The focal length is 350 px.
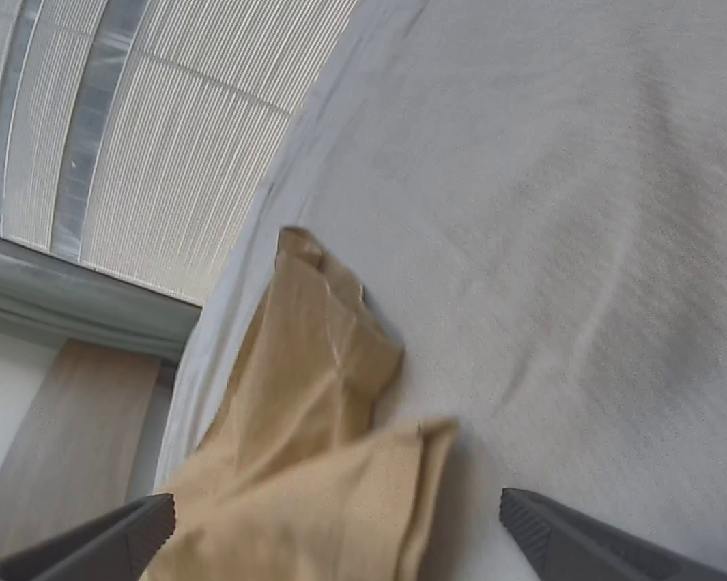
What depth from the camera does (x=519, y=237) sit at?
0.341 feet

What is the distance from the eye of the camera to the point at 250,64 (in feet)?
3.045

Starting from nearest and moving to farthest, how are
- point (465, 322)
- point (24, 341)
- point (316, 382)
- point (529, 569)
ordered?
point (529, 569), point (465, 322), point (316, 382), point (24, 341)

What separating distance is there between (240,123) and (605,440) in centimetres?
121.3

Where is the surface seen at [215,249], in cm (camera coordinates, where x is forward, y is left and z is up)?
(116.5, 51.3, 14.8)

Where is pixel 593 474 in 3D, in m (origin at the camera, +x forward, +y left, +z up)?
(0.062, -0.050, -0.038)

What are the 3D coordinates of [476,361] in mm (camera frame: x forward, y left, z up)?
(103, -34, -21)

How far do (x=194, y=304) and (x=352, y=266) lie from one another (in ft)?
3.798

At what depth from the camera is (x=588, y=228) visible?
0.084m

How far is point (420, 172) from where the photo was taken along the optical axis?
0.172 m

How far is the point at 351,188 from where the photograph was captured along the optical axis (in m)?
0.249

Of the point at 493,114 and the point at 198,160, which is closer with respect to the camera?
the point at 493,114

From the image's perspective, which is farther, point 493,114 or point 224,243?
point 224,243

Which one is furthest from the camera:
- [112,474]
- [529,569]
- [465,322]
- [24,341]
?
[24,341]

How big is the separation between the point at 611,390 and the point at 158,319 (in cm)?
131.5

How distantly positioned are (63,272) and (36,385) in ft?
1.377

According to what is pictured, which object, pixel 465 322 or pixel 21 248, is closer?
pixel 465 322

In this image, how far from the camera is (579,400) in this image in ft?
0.233

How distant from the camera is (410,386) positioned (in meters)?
0.123

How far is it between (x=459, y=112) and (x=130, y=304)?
126.1cm

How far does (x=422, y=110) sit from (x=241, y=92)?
1.024m

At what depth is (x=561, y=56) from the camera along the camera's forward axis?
109 millimetres

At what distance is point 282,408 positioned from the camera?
0.167 m
